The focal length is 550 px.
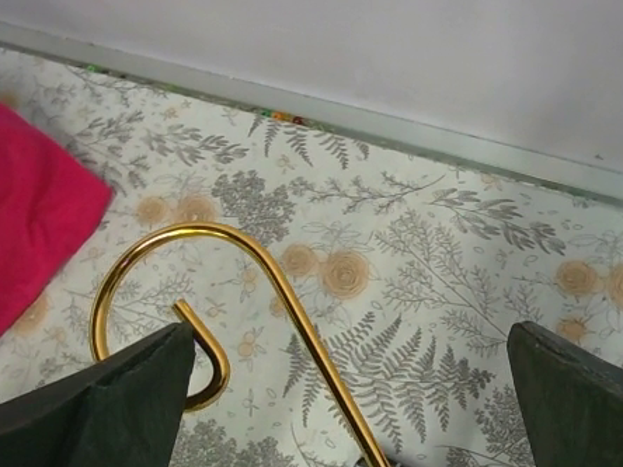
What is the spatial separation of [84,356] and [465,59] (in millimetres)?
385

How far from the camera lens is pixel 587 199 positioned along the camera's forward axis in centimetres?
40.7

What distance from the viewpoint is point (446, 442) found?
378mm

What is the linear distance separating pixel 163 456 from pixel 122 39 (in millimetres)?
518

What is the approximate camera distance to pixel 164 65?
0.559 metres

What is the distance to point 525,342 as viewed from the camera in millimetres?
132

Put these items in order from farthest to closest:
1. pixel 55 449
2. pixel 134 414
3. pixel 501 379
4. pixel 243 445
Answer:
pixel 243 445 → pixel 501 379 → pixel 134 414 → pixel 55 449

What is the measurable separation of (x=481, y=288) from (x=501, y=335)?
3.9cm

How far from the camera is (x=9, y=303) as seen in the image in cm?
49.6

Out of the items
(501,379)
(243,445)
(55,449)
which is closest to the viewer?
(55,449)

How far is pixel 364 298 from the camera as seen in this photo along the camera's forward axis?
428mm

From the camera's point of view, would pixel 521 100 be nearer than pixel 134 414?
No

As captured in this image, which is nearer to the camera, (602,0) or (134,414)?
(134,414)

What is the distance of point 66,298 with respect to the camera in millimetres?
498

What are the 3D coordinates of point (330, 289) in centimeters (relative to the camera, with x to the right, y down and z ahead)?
(1.5, 4.5, 43.7)

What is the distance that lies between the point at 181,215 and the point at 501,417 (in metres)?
0.312

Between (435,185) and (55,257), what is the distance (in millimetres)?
335

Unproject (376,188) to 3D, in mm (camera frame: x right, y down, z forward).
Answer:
(54, -37, 455)

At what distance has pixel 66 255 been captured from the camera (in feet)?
1.653

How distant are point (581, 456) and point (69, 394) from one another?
0.093m

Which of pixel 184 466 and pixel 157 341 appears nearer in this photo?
pixel 157 341

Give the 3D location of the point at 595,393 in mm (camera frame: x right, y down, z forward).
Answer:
(50, 28, 91)

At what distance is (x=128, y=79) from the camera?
565mm
